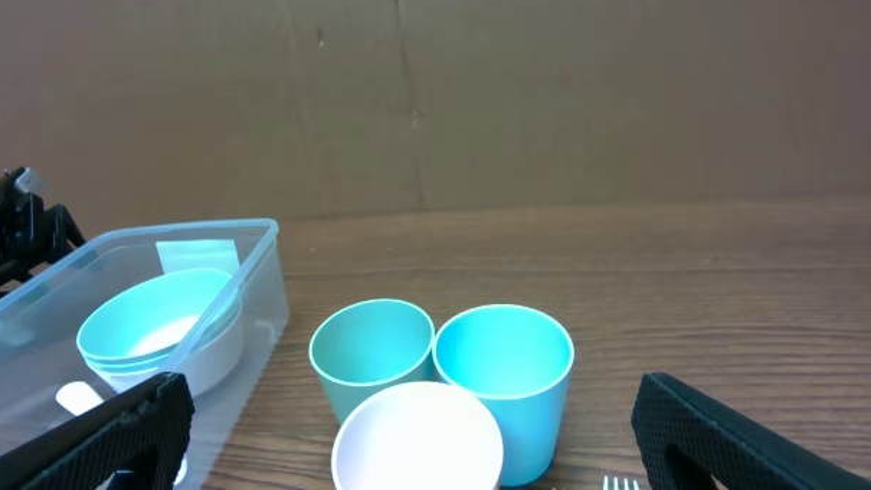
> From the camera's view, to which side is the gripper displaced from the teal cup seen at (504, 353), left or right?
Left.
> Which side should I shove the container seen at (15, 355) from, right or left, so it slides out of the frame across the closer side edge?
Right.
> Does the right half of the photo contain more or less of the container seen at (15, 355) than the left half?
Less.
